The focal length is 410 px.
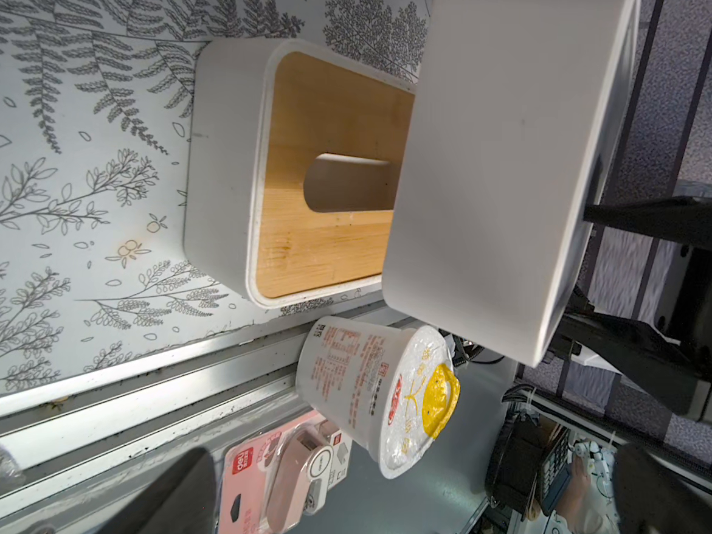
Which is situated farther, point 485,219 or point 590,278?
point 590,278

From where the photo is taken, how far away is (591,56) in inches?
3.95

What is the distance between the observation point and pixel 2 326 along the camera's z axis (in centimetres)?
19.4

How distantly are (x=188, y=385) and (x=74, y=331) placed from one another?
0.07m

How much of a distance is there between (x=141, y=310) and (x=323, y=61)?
0.500 feet

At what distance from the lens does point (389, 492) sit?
1.742 ft

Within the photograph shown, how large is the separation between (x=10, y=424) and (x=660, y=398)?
0.29 m

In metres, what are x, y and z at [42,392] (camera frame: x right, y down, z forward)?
(-0.141, 0.052, 0.213)

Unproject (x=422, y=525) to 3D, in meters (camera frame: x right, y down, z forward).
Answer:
(0.108, 0.370, 0.657)

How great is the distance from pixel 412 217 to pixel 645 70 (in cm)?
76.6

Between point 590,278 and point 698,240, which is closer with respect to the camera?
point 698,240

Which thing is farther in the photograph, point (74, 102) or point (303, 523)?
point (303, 523)

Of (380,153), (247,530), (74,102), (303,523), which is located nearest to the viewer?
(74,102)

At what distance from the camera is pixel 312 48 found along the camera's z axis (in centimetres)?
18.8

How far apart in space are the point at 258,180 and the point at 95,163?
2.86 inches

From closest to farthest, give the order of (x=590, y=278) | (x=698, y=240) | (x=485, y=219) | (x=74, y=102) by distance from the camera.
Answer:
(x=485, y=219), (x=698, y=240), (x=74, y=102), (x=590, y=278)

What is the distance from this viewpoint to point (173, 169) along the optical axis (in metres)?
0.22

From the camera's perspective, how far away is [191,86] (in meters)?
0.21

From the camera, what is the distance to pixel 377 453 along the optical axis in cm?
26.4

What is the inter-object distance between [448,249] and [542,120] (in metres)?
0.05

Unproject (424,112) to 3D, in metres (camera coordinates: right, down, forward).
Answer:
(0.023, -0.048, 0.129)

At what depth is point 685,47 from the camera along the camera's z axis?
0.60 meters

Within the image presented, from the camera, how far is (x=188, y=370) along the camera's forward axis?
0.27 m
